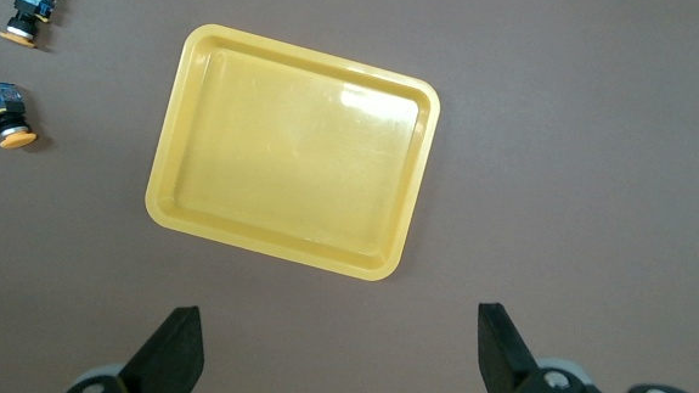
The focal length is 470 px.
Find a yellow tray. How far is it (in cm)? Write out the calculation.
Location: (297, 153)
Opposite edges: (164, 119), (420, 187)
Apparent span = √((420 - 164)² + (187 - 119)²) = 265 px
Physical span ≈ 33.6 cm
Depth = focal length · physical span / apparent span = 470 · 33.6 / 265 = 59.6 cm
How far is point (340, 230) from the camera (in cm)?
62.5
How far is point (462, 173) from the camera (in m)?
0.624
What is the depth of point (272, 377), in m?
0.626
